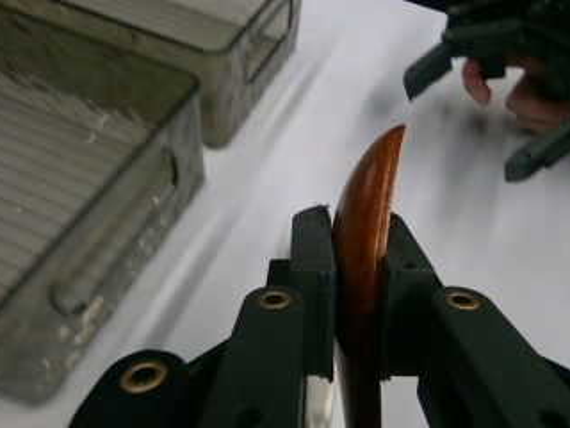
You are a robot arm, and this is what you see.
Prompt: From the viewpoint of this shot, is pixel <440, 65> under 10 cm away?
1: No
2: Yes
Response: 1: No

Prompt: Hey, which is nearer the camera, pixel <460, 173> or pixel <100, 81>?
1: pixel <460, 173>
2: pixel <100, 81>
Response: 2: pixel <100, 81>

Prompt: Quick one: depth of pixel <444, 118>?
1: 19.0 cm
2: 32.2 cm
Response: 2: 32.2 cm

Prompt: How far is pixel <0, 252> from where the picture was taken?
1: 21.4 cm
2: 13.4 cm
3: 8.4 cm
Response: 1: 21.4 cm

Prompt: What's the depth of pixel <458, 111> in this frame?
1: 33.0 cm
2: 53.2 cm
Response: 1: 33.0 cm

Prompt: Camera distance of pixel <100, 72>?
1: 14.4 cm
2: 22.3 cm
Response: 2: 22.3 cm

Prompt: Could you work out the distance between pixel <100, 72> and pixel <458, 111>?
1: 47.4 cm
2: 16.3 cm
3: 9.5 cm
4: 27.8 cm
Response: 4: 27.8 cm

